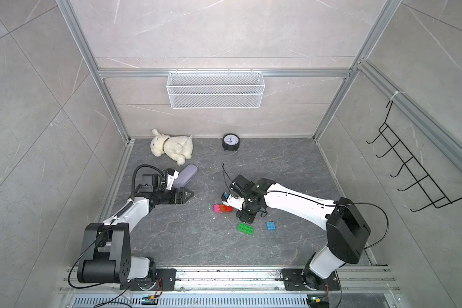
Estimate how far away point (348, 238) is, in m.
0.444
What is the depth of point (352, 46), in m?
0.859
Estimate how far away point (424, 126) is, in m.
0.612
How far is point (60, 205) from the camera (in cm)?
74.0
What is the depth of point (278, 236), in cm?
85.9
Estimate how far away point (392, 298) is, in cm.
71.8
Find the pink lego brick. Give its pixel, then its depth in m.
(216, 208), 0.904 m
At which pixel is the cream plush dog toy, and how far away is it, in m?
(179, 148), 1.032 m
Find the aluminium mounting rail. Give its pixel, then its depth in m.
(197, 287), 0.744 m
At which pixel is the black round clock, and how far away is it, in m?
(231, 141), 1.174 m
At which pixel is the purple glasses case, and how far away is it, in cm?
(185, 175), 101.9 cm
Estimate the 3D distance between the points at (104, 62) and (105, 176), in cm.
55.9
